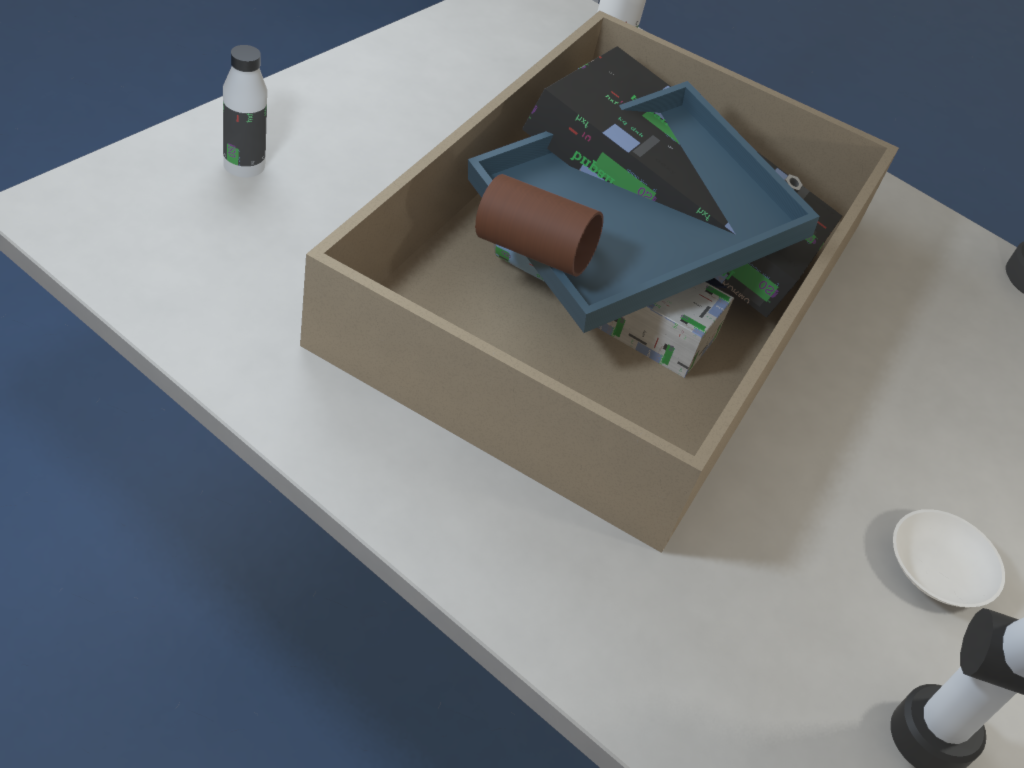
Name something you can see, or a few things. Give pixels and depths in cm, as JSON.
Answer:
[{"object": "bowl", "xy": [948, 558], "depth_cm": 108.5}, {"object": "mug", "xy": [539, 224], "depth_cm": 108.7}]

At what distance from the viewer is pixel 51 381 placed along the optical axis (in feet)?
6.080

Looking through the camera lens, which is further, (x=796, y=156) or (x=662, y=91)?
(x=796, y=156)

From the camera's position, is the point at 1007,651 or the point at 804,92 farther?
the point at 804,92

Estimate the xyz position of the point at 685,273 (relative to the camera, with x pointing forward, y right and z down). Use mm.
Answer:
(1123, 169, -108)

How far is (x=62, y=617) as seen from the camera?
1.584 metres

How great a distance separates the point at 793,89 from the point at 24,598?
7.078 ft

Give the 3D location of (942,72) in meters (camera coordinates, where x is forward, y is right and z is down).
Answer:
(3.088, 1.155, -0.835)

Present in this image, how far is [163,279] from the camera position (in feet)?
3.773

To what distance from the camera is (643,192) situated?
1.216 metres

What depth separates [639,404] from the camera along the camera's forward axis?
1149 mm

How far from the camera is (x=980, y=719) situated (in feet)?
2.905

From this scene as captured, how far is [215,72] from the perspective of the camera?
2.495m

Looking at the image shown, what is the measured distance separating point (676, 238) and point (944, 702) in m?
0.517

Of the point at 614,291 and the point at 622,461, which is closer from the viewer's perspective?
the point at 622,461

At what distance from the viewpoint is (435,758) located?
5.069 ft

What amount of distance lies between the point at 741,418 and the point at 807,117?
0.430m

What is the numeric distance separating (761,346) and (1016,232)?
1686 mm
